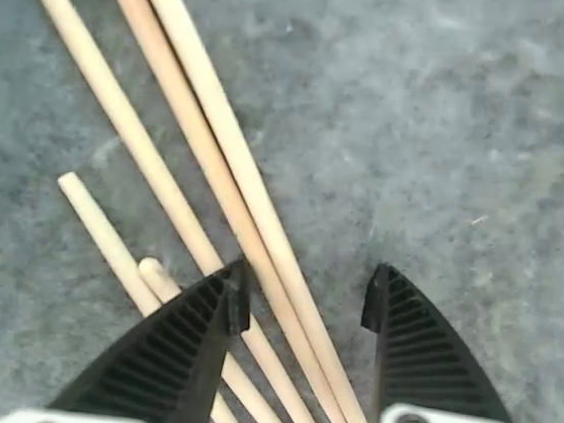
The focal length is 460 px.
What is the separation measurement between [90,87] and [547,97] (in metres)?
0.11

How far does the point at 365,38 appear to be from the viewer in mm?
107

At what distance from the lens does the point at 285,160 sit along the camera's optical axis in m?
0.12

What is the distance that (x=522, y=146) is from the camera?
11.9 centimetres

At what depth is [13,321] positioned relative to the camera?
131mm

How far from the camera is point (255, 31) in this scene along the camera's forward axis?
10.5cm

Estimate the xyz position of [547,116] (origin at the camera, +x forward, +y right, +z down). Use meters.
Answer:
(0.117, 0.066, -0.024)

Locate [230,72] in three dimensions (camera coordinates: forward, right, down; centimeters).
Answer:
(10.8, -1.2, -3.3)

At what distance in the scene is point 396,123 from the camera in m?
0.12

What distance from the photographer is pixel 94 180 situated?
11.6cm

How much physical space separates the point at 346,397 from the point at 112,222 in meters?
0.09

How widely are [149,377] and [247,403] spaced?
0.218 feet

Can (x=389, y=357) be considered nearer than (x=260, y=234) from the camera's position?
Yes

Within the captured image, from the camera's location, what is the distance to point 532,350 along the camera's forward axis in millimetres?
145

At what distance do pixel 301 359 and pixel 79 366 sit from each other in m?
0.07

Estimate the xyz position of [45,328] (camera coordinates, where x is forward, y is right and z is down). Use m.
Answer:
(0.133, -0.069, 0.034)

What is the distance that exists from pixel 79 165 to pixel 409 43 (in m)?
0.09

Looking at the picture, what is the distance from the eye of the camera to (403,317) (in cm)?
10.7

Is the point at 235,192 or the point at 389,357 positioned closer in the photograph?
the point at 389,357

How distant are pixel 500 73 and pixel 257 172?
0.207 feet

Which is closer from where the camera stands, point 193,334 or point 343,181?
point 193,334
